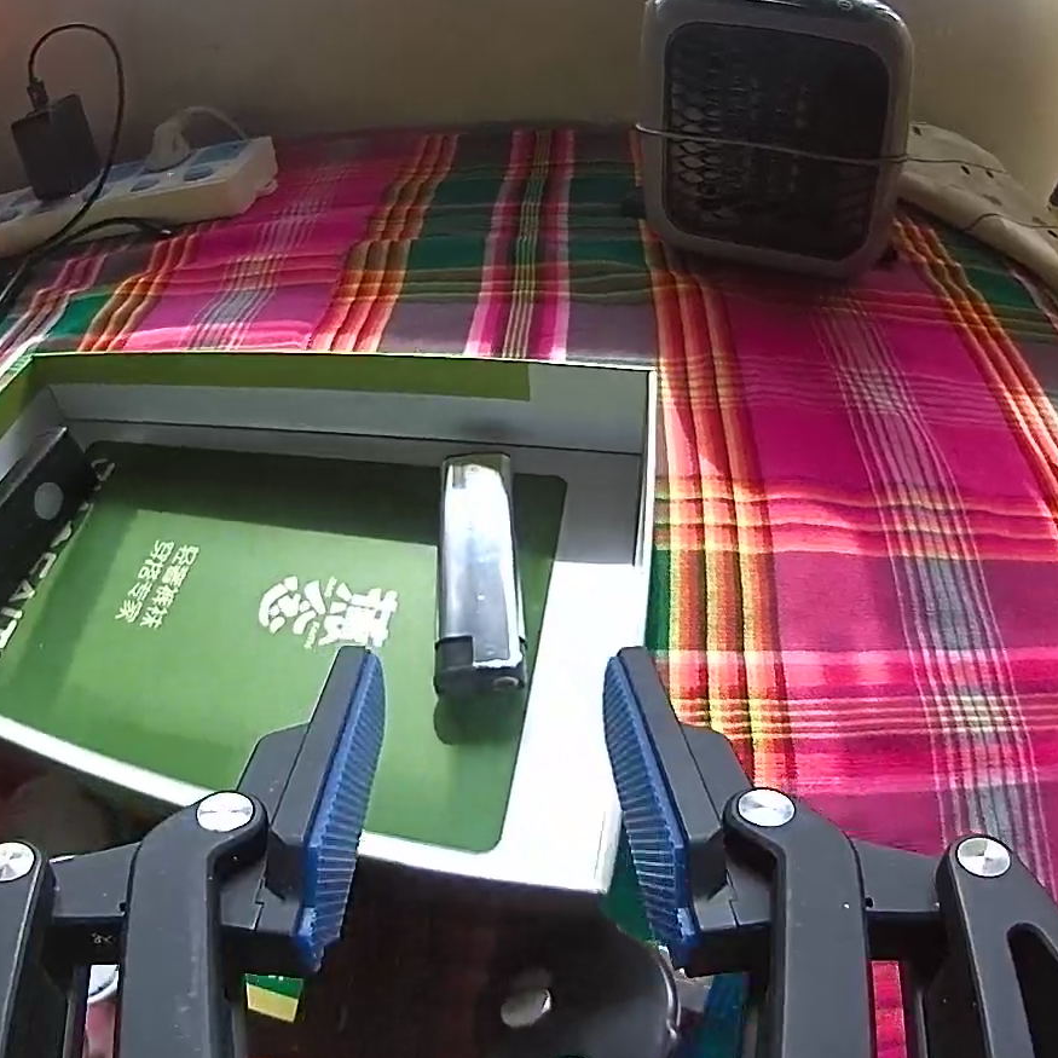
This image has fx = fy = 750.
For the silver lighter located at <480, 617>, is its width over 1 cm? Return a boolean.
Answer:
True
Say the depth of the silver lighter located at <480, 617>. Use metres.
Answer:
I'd say 0.187 m.
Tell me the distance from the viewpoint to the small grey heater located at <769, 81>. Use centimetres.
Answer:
It's roughly 25.5 cm from the lens.
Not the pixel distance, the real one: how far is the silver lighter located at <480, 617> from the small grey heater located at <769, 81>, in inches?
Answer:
My estimate is 9.4 in.
